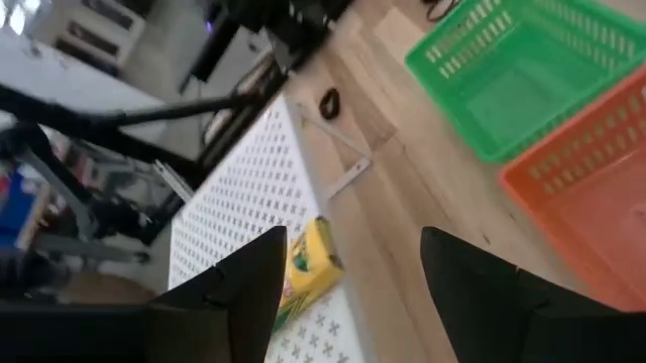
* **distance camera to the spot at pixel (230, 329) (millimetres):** 61
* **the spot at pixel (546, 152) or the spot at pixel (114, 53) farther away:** spot at pixel (114, 53)
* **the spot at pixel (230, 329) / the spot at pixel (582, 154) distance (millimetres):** 249
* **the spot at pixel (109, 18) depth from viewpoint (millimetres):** 4373
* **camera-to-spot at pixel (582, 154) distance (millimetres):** 216
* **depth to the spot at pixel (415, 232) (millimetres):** 316
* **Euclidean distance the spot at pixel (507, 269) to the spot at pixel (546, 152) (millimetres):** 177
